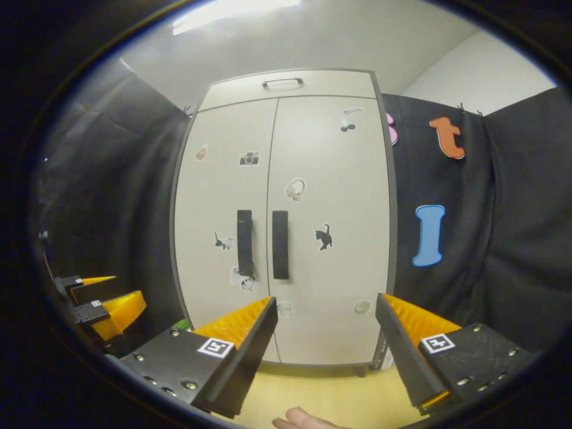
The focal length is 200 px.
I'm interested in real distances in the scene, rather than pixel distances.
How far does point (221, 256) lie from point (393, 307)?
1.423 feet

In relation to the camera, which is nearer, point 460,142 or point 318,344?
point 318,344

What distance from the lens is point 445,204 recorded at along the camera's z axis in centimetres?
64.5

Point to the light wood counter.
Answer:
(335,393)

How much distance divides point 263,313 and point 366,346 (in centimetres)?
44.1

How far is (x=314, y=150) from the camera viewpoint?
0.406 m

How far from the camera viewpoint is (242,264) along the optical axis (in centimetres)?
41.0

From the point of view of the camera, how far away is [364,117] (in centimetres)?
38.8

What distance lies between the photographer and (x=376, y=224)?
14.47 inches

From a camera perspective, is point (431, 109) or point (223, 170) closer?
point (223, 170)

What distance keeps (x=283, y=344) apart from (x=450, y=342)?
487mm

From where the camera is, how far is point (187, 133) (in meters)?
0.493

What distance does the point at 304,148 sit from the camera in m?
0.411

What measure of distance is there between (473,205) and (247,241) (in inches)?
38.71

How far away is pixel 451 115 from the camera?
627 millimetres

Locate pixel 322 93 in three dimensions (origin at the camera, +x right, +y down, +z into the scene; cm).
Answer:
(7.7, -37.7, 41.8)

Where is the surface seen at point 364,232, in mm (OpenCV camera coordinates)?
(162, 42, 373)

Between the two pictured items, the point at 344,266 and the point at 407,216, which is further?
the point at 407,216
